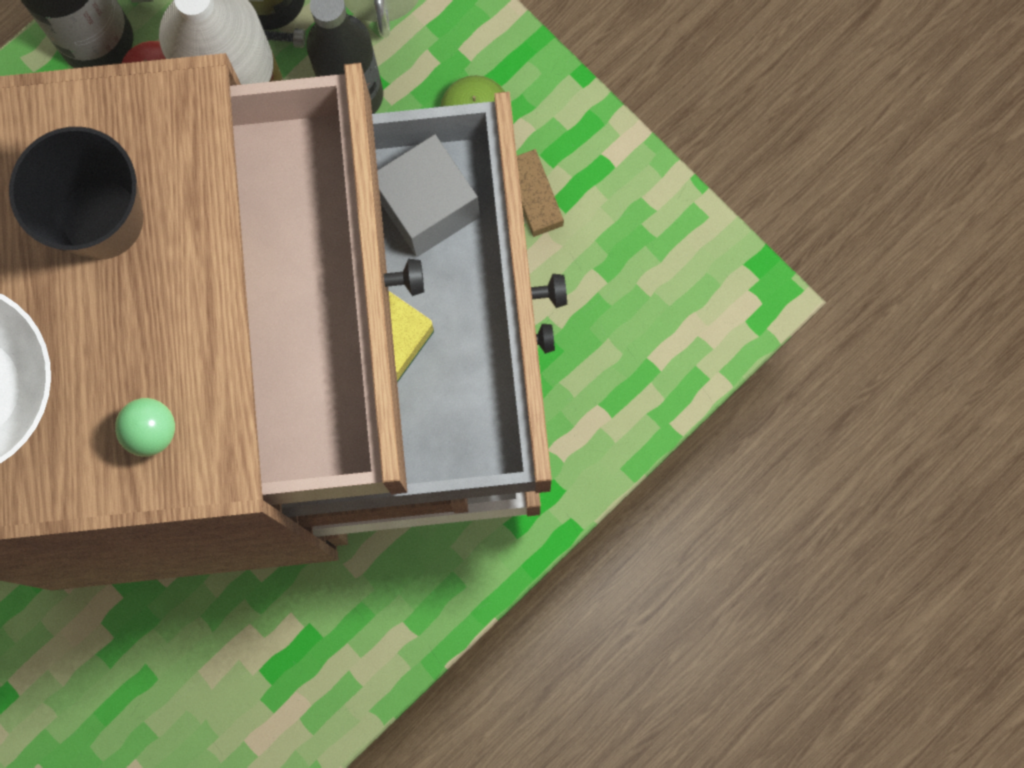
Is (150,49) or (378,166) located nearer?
(378,166)

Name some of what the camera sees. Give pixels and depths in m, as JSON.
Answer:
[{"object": "cup", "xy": [77, 193], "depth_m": 1.222}, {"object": "bottle", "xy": [342, 46], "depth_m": 1.563}]

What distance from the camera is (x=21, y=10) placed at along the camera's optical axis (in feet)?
8.299

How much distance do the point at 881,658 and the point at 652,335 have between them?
870 mm

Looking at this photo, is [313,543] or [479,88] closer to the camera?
[313,543]

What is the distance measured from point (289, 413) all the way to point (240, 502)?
0.120 m

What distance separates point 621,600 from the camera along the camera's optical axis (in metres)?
2.375

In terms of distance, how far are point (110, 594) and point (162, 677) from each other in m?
0.094

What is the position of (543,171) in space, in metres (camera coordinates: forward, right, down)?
(1.696, 0.031, -0.208)

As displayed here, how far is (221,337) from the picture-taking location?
3.960 ft

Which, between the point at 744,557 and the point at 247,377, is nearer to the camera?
the point at 247,377

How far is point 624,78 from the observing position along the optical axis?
2.503 m

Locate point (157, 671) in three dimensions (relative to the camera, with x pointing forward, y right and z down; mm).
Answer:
(1641, -336, 272)

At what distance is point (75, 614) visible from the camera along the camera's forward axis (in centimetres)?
165.1

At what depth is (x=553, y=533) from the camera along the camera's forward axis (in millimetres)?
1659

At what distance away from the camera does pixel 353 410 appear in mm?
1289

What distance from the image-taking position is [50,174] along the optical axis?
3.891ft

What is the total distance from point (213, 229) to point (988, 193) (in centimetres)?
154.1
